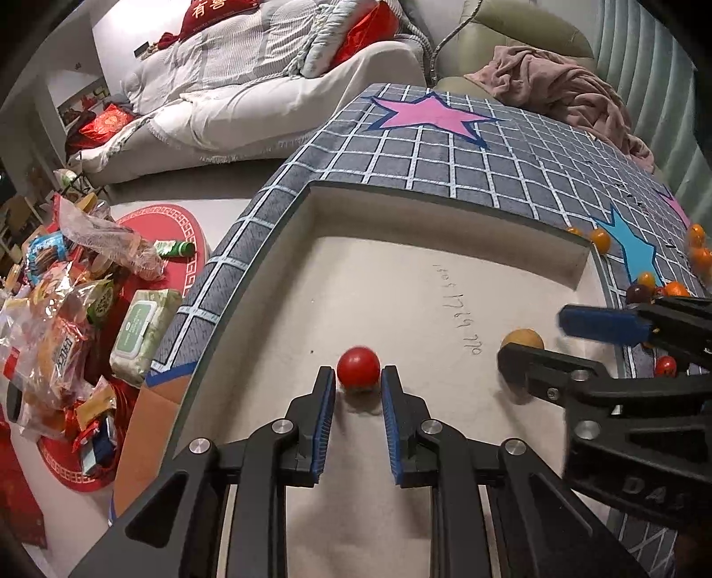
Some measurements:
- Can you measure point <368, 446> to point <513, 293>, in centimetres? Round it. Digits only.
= 13
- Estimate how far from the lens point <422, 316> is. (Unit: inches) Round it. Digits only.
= 6
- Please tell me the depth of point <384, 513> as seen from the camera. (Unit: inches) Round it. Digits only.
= 4
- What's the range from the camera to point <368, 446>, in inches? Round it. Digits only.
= 5
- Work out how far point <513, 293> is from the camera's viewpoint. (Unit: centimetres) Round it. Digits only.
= 16
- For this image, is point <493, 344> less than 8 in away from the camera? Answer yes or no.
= Yes
